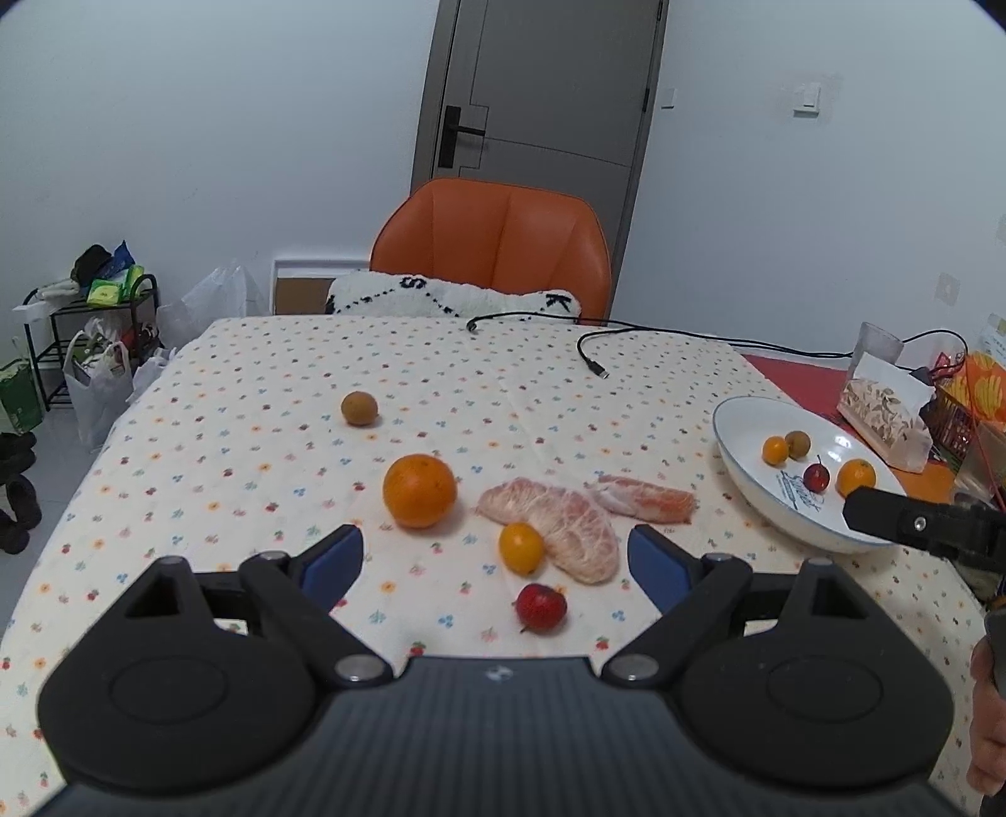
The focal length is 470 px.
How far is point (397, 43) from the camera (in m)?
1.215
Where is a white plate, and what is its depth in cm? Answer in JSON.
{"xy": [742, 421], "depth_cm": 38.3}
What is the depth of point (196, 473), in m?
0.260
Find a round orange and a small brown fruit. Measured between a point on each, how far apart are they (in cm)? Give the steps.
Round orange: at (420, 489), depth: about 24.4 cm
Small brown fruit: at (358, 406), depth: about 33.1 cm
Difference across the image: about 7.7 cm
Depth difference = 33.1 - 24.4 = 8.7 cm
Distance = sqrt(difference across the image^2 + depth difference^2) = sqrt(7.7^2 + 8.7^2) = 11.6 cm
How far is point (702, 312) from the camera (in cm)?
137.5
